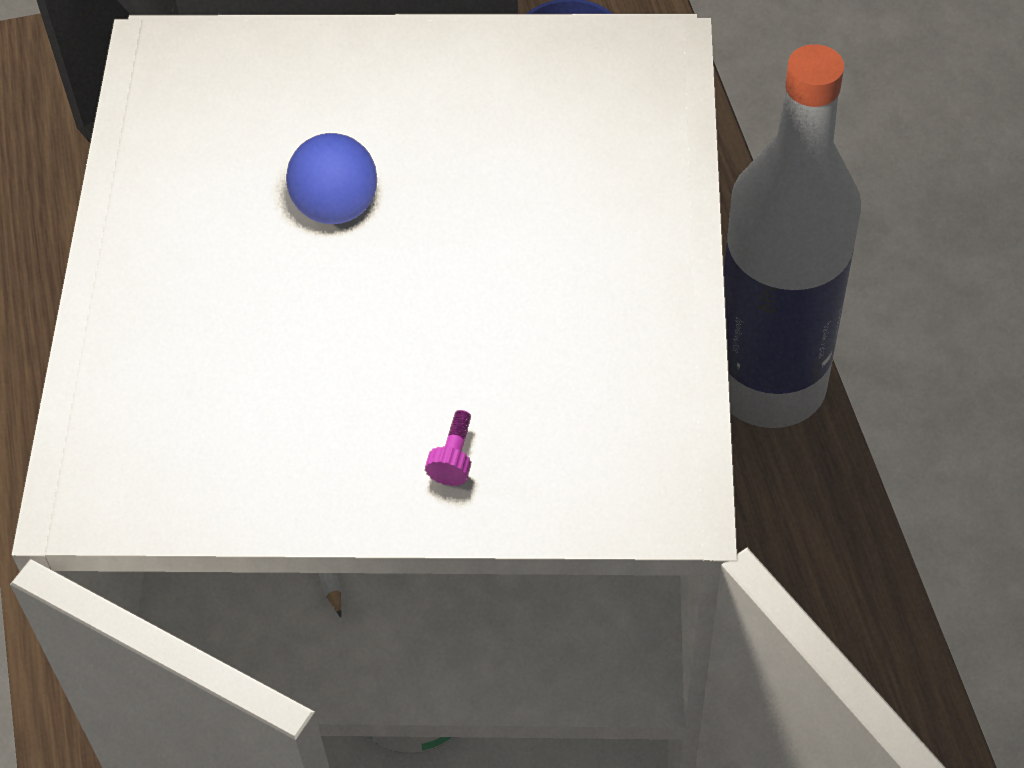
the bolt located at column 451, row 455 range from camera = 82.7cm
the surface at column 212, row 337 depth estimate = 88.8cm
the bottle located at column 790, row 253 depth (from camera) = 112.0cm
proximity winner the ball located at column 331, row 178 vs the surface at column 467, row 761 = The ball located at column 331, row 178
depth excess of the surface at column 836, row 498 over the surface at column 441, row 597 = 24.0cm
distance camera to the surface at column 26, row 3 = 276.9cm
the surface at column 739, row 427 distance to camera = 127.3cm
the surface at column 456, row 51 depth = 98.5cm
